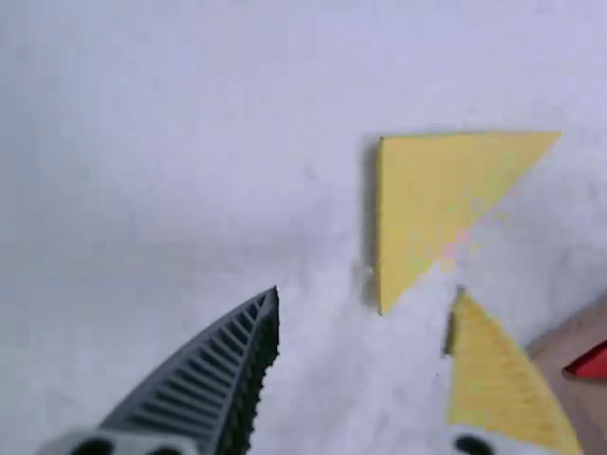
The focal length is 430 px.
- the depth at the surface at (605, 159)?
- ~16.8 centimetres
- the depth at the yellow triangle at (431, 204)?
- ~16.1 centimetres
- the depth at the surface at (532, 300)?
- ~17.2 centimetres
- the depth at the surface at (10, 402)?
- ~17.8 centimetres
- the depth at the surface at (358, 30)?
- ~16.5 centimetres
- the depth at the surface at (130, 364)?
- ~17.6 centimetres
